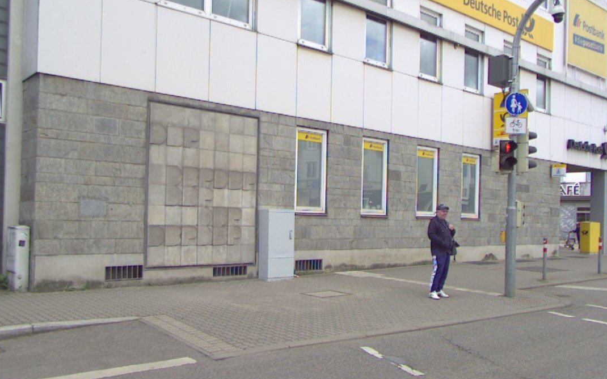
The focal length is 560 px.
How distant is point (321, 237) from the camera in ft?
44.0

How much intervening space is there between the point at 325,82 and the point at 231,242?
453 centimetres

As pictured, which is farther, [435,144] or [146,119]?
[435,144]

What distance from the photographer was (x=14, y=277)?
8668 millimetres

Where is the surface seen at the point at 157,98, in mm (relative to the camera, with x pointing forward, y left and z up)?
(10369, 2759, 1653)

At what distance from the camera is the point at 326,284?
10.8 m

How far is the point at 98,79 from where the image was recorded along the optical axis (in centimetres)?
952

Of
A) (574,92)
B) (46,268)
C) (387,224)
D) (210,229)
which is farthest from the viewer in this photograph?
(574,92)

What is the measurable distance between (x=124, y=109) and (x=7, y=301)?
3922mm

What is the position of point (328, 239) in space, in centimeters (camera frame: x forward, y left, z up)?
(1363, -58, -117)

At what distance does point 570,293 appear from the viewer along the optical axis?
1118 cm

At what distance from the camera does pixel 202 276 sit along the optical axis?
11043mm

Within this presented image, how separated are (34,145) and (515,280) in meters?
10.1

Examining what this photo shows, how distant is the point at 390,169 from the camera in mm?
15339

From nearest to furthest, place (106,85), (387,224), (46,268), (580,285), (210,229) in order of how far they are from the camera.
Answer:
1. (46,268)
2. (106,85)
3. (210,229)
4. (580,285)
5. (387,224)

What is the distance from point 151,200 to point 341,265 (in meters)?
5.45

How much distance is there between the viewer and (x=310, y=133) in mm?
13398

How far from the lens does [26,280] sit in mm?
8723

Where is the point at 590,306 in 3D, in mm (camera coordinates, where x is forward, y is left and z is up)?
(9554, -4554, -1816)

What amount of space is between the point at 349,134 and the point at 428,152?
3.51m

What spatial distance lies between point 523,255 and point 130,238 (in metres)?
13.5

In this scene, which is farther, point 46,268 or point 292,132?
point 292,132

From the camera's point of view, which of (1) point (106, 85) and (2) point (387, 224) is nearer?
(1) point (106, 85)
